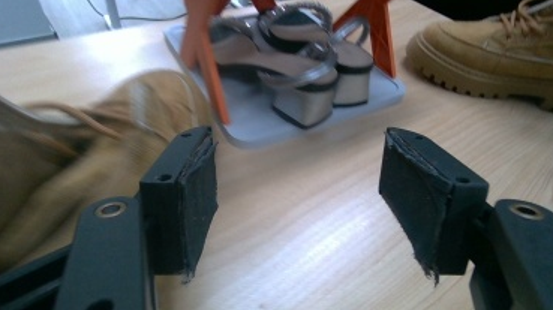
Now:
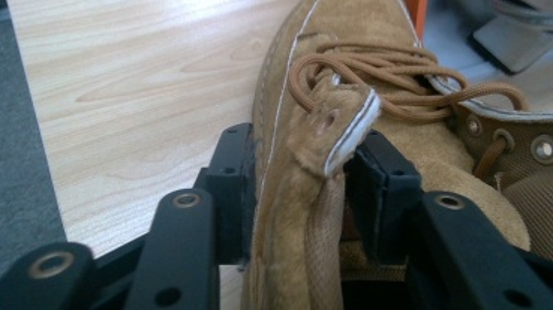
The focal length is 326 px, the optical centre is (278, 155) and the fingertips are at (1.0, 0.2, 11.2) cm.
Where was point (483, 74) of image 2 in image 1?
[285, 131]
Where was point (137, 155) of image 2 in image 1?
out of view
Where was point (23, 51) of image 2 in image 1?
out of view
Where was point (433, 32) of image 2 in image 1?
[247, 108]
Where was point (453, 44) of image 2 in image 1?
[263, 114]
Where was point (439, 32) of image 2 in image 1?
[254, 107]
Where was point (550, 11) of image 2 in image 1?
[294, 75]
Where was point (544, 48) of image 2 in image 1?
[316, 105]
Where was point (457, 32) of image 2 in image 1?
[267, 106]
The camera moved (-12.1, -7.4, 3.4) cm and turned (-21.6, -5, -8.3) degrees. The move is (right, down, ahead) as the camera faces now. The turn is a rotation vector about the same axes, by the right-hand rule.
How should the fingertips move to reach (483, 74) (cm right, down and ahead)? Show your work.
Match in image 1: (285, 131)
Lens distortion: small
Corrected for the turn = (285, 131) rotated by (21.6, 5, 8.3) degrees = (330, 1)
Disparity in x = 330 − 483 = -153 px
Pixels from centre = 330 − 278 = 52 px
Depth = (focal length × move right − pixels from centre × move ahead) / disparity = (326 × (-12.1) − 52 × 3.4) / (-153) = (-3944.6 − 176.8) / (-153) = -4121.4 / (-153) = 26.9 cm
Right of the camera = (x − centre x) × depth / focal length = (483 − 278) × 26.9 / 326 = 16.9 cm
Down from the camera = (y − centre y) × depth / focal length = (74 − 155) × 26.9 / 326 = -6.7 cm
From the fingertips = (right, down, depth) − fingertips = (16.9, -6.7, 26.9) − (1.0, 0.2, 11.2) = (15.9, -6.9, 15.7) cm
Is that point where the fingertips would close? no
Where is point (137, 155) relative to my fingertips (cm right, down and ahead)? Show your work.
Match in image 1: out of view, so can't triangulate
Depth by eye ≈ 21.8 cm
Right of the camera = (x − centre x) × depth / focal length = (137 − 278) × 21.8 / 326 = -9.4 cm
Down from the camera = (y − centre y) × depth / focal length = (155 − 155) × 21.8 / 326 = 0.0 cm
From the fingertips = (right, down, depth) − fingertips = (-9.4, 0.0, 21.8) − (1.0, 0.2, 11.2) = (-10.4, -0.2, 10.6) cm
Is that point where the fingertips would close? no
